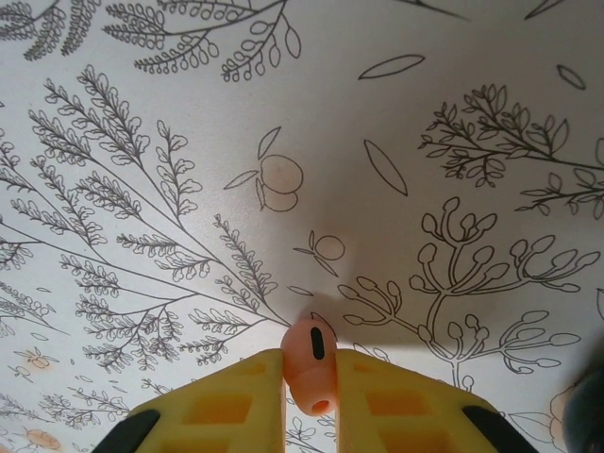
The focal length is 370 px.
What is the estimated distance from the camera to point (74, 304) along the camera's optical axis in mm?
117

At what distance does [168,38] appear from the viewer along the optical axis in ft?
0.225

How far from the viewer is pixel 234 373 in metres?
0.077

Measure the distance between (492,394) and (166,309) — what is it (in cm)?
9.4

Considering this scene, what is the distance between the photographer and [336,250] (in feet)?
0.280

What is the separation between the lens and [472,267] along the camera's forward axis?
0.262 feet

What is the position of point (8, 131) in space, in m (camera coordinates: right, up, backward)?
(-0.071, 0.023, -0.088)

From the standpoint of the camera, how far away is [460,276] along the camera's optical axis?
0.082 metres

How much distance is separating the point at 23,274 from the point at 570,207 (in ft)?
0.484

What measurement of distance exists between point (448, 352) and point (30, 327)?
14.0 centimetres

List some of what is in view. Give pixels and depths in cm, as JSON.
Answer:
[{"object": "table", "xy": [142, 142], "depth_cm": 8.1}, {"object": "tiny pink earbud", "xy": [311, 344], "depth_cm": 9.3}]

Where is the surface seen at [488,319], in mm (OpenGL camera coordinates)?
(43, -22, -86)

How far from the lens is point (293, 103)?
0.070 m

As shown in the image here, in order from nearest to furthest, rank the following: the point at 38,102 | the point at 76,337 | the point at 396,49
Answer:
the point at 396,49
the point at 38,102
the point at 76,337

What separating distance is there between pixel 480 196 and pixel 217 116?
5.5cm

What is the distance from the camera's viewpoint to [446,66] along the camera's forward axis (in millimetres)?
61

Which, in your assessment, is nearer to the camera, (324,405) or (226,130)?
(226,130)

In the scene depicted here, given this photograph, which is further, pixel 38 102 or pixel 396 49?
pixel 38 102
